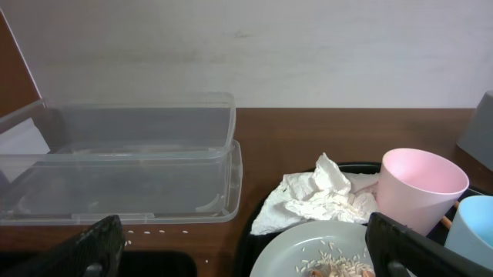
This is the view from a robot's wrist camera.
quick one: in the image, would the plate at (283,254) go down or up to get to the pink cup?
up

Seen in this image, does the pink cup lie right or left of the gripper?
right

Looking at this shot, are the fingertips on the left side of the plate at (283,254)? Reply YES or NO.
YES

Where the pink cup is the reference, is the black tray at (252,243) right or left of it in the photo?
left

